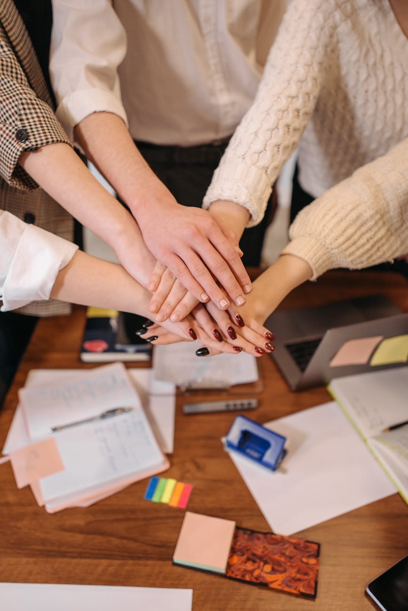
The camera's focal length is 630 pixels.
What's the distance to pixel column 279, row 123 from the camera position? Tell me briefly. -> 94.0 cm or so.
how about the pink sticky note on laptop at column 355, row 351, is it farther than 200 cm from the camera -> No.
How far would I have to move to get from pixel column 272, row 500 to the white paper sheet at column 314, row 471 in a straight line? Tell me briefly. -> Around 8.1 cm, point to point.
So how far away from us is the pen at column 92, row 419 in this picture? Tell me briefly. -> Around 97.8 cm.
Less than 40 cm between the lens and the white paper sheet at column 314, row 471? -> No.
